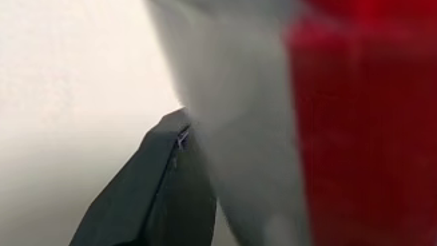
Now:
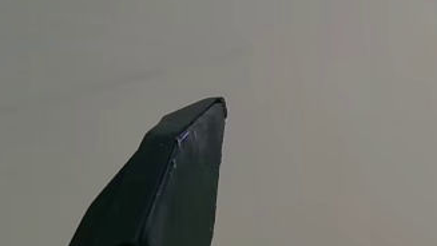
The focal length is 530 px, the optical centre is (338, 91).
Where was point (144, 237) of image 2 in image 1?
on the gripper
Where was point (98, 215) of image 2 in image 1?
on the gripper
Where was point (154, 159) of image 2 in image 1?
on the gripper
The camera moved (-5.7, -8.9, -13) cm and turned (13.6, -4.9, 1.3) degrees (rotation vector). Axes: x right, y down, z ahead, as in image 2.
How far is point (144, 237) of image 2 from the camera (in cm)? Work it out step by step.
Match in image 1: it moves with the camera, so can't triangulate
Estimated depth ~ 8.0 cm
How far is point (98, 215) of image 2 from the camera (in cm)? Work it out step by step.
Match in image 1: it moves with the camera, so can't triangulate
Estimated depth ~ 8.2 cm
